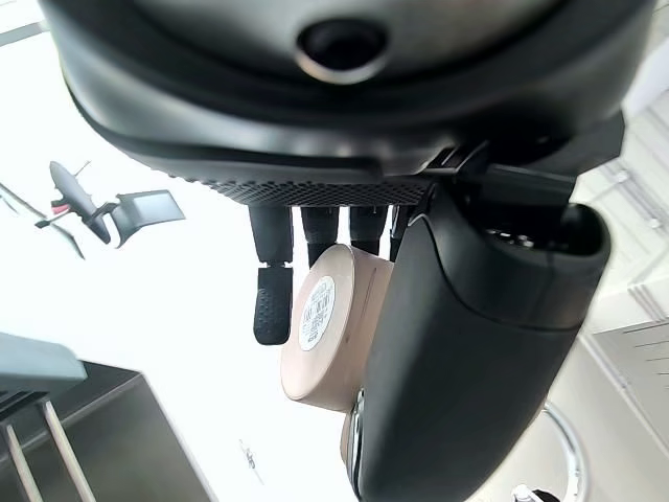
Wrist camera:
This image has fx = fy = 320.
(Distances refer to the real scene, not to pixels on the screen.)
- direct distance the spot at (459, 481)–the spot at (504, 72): 9.0 cm
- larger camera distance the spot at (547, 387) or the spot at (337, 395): the spot at (337, 395)
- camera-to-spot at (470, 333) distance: 6.1 cm
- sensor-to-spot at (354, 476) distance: 9.1 cm
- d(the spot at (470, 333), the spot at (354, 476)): 6.0 cm
